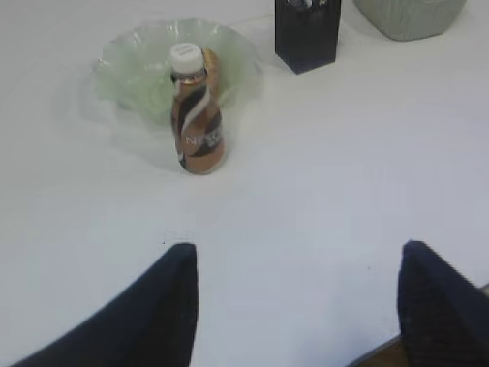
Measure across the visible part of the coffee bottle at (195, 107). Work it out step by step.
Actual size ≈ 5.1 cm
Edge pixels: (172, 110), (218, 106)
Apparent size = √((218 - 172)² + (110 - 106)²) = 46 px
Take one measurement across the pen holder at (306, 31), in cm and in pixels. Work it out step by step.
Actual size ≈ 9.4 cm
Edge pixels: (275, 26), (338, 26)
Apparent size = 338 - 275 = 63 px
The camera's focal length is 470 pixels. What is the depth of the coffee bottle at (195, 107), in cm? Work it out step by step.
Depth = focal length × actual size / apparent size = 470 × 5.1 / 46 = 52.1 cm
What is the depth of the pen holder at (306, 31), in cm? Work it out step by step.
Depth = focal length × actual size / apparent size = 470 × 9.4 / 63 = 70.1 cm
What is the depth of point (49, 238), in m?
0.516
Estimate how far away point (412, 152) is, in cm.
61.5
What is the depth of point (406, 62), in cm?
75.1
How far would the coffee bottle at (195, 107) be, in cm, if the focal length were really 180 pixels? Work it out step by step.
Depth = focal length × actual size / apparent size = 180 × 5.1 / 46 = 20.0 cm
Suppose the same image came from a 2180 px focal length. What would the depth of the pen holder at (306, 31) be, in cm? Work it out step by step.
Depth = focal length × actual size / apparent size = 2180 × 9.4 / 63 = 325.3 cm
